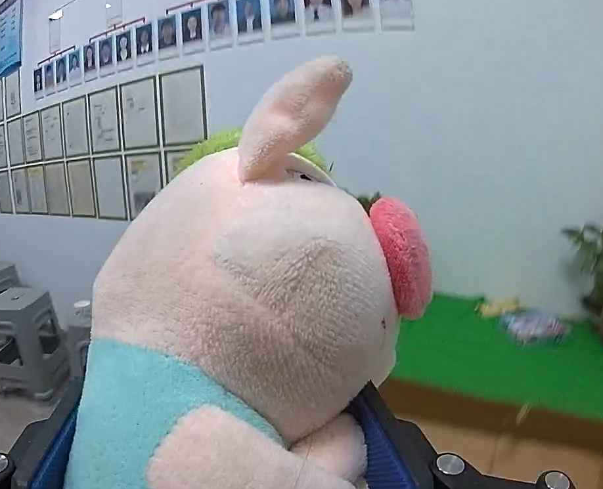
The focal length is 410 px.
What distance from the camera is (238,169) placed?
10.1cm

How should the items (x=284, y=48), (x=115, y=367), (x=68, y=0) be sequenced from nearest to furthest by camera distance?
(x=115, y=367) < (x=284, y=48) < (x=68, y=0)

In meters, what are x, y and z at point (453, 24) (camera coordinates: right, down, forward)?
(0.527, -0.704, 1.096)

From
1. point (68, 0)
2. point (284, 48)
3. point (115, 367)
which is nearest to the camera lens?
point (115, 367)

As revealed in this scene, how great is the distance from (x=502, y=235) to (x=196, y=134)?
121.1 centimetres

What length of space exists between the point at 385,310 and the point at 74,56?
7.635ft

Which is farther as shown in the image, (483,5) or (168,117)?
(168,117)

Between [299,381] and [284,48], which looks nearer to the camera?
[299,381]

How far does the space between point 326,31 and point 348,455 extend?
1.424 meters

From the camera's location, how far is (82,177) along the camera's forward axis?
1.910 metres

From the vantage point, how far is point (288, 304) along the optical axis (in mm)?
84

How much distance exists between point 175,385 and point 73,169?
2261 mm

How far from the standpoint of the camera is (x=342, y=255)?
0.296 ft

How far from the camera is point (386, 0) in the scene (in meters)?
1.160

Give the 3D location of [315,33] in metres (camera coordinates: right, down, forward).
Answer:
(0.082, -0.742, 1.282)

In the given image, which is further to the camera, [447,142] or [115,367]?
[447,142]

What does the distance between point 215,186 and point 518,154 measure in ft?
4.164

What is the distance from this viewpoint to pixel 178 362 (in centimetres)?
7.8

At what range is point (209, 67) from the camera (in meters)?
1.469

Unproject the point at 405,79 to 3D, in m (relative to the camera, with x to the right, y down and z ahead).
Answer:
(0.360, -0.536, 1.207)

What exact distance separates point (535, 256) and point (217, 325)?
1.320m

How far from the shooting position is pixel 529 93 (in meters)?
1.049

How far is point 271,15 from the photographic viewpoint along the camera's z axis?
132.2cm
